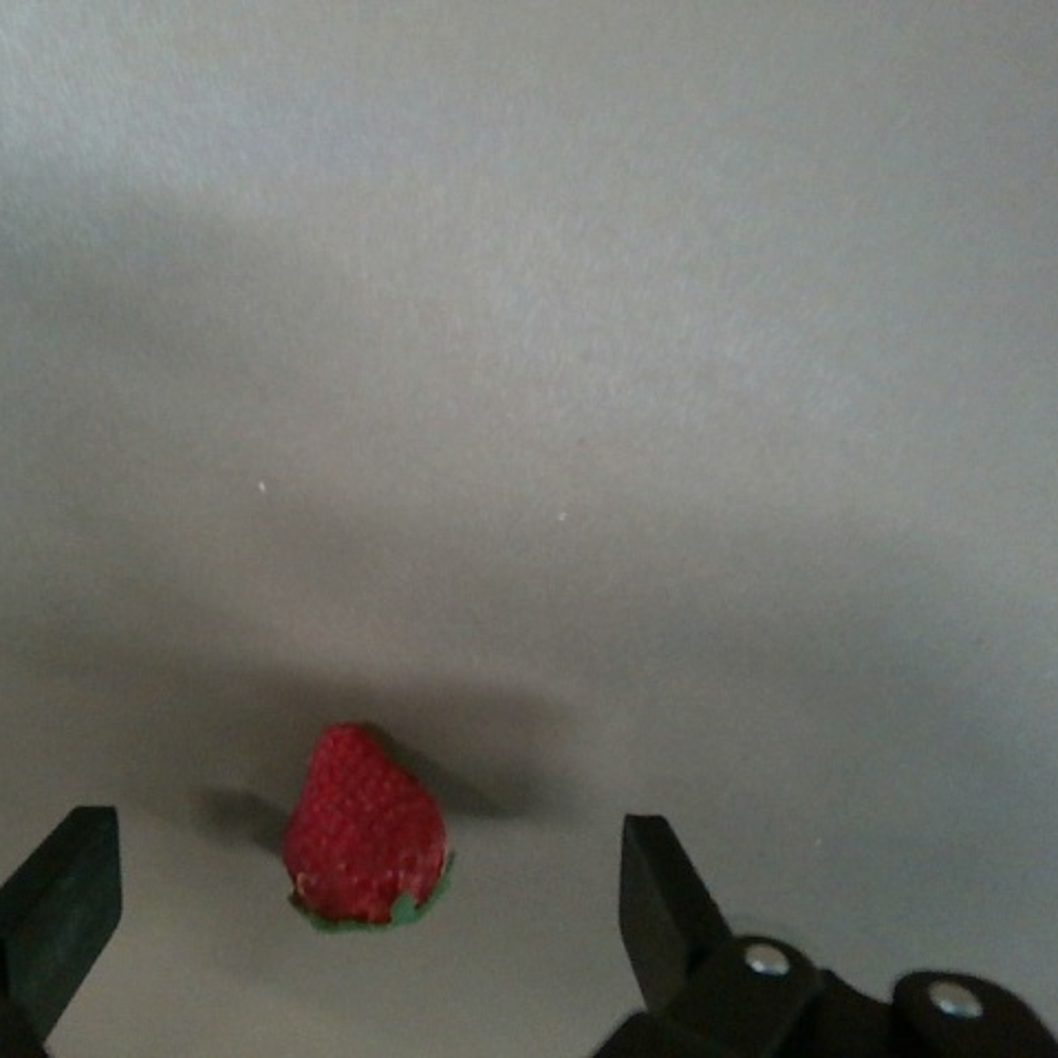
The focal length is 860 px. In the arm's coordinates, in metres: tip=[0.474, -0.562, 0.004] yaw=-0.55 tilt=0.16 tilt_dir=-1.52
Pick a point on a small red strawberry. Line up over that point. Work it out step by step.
Small red strawberry: pixel (366, 838)
Where the gripper would land: (372, 861)
Offset right in the image ≈ 0.000 m
Offset up in the image ≈ 0.010 m
Image right, in the arm's axes = (cos(yaw), sin(yaw)) = (cos(-0.55), sin(-0.55)) = (0.853, -0.523)
Image up, in the arm's axes = (-sin(yaw), cos(yaw)) = (0.523, 0.853)
Move = offset right * image right + offset up * image up = 0.000 * (0.853, -0.523) + 0.010 * (0.523, 0.853) = (0.005, 0.009) m
Target = tip + move = (0.474, -0.562) + (0.005, 0.009) = (0.479, -0.553) m
Distance to move = sqrt(0.005^2 + 0.009^2) = 0.010 m
Already lined up (within 0.02 m)? 0.010 < 0.02, so yes
